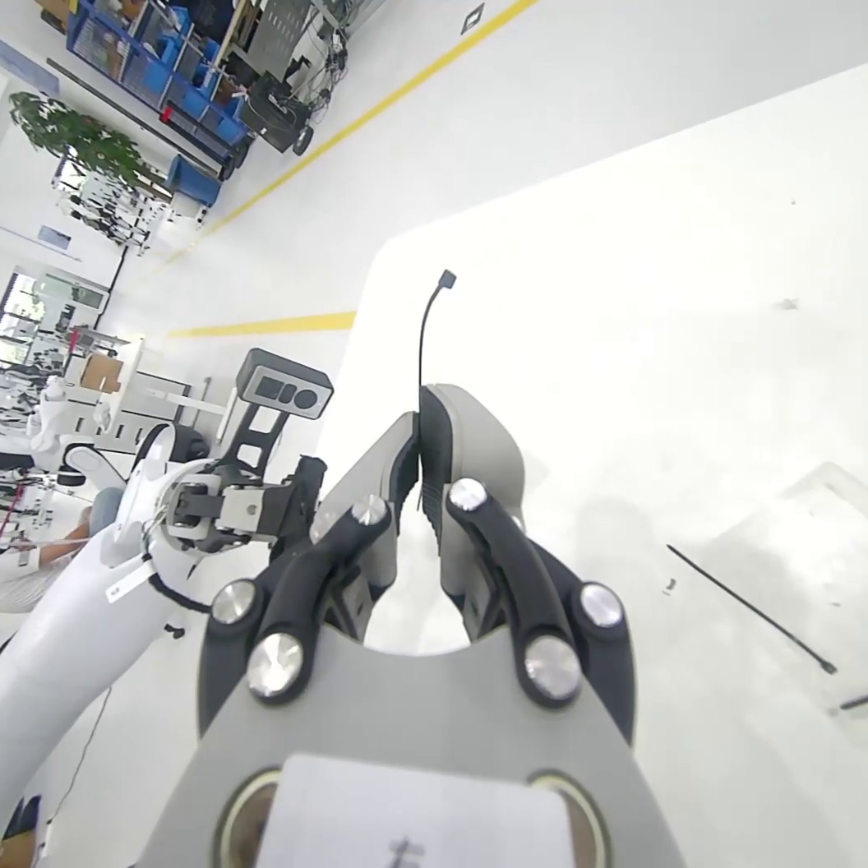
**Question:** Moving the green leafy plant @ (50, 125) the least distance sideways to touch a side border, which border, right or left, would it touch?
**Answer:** Left

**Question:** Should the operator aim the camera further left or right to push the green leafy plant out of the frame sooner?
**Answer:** Right

